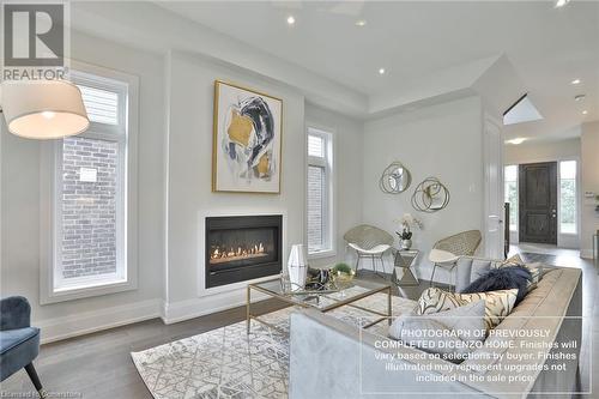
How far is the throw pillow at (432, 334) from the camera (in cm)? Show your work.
Edges: (389, 335), (486, 316)
Physical size ≈ 39.0 cm
Size in the image = √((486 - 389)² + (335 - 316)²) = 99 px
Focal length ≈ 300 px
Distance from the camera = focal length · physical size / size in the image = 300 · 39.0 / 99 = 118.2 cm
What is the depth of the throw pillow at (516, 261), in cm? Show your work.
Edges: (508, 257), (539, 281)
Physical size ≈ 26.7 cm
Size in the image = √((539 - 508)² + (281 - 257)²) = 39 px
Distance from the camera = focal length · physical size / size in the image = 300 · 26.7 / 39 = 205.4 cm
